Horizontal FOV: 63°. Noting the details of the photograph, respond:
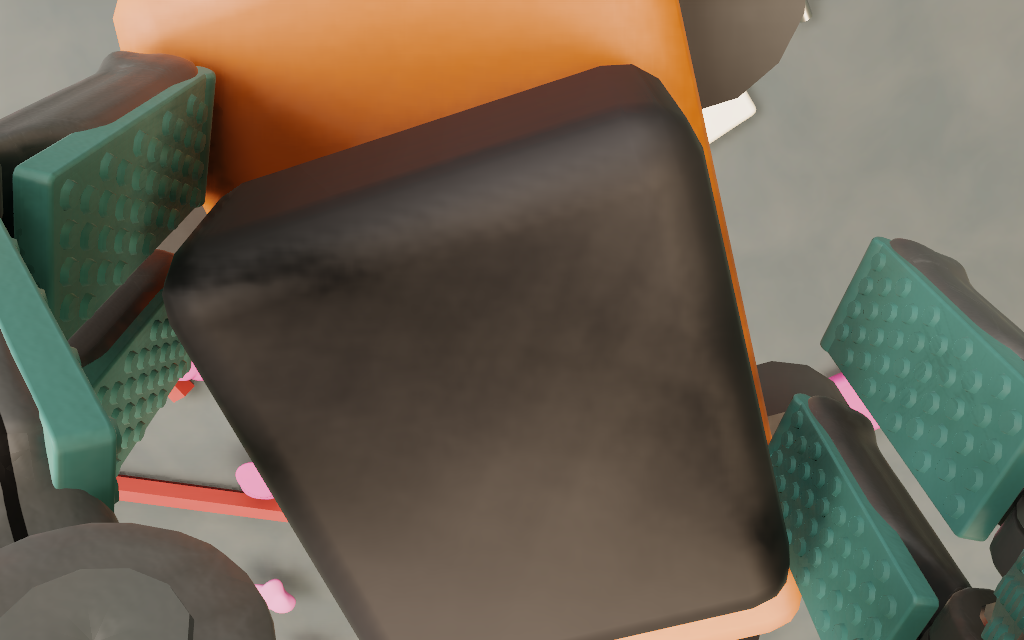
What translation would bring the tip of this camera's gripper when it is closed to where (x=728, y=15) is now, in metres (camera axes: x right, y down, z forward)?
(0.032, -0.047, 0.001)

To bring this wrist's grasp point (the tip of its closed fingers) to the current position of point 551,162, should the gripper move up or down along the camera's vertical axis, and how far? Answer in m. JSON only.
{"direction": "up", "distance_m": 0.017}

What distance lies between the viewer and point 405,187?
0.310 ft

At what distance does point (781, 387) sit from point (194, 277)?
0.122 m

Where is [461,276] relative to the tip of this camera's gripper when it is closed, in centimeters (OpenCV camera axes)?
(-0.7, -0.5, -3.4)

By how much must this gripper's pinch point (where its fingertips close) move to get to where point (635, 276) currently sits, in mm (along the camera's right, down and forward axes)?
(13, -5, -34)

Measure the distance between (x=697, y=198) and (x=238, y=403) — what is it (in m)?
0.060

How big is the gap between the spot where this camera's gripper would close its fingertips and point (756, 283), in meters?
0.337

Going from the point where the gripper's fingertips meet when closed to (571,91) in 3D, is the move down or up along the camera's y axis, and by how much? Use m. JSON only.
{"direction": "up", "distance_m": 0.028}

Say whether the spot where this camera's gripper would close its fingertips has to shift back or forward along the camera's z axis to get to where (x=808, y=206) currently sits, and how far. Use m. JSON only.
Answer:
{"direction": "forward", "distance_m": 0.291}

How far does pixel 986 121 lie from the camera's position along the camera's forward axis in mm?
400

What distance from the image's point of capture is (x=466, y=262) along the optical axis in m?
0.094

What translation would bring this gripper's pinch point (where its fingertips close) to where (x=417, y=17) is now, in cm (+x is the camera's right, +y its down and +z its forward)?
(-1.4, -4.1, -1.6)

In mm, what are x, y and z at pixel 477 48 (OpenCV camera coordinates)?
(-5, -38, 116)

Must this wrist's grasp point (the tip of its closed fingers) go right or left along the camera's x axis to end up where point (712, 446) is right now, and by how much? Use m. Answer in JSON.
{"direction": "right", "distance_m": 0.024}

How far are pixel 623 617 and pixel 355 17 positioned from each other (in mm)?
93

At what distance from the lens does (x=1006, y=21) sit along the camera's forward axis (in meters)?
0.378

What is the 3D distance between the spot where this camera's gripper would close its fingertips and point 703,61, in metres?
0.051

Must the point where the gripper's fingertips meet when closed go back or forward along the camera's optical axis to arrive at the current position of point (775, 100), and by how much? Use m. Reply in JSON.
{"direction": "forward", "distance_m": 0.265}

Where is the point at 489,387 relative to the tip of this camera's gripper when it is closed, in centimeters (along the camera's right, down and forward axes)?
(-0.4, 0.8, -2.7)
